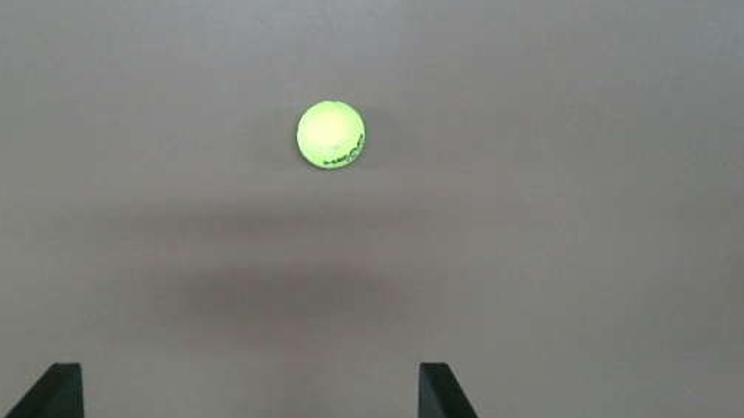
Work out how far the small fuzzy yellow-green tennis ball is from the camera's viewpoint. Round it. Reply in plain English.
The small fuzzy yellow-green tennis ball sits about 55 cm away.
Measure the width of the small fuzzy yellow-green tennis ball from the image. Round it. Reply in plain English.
6 cm wide.
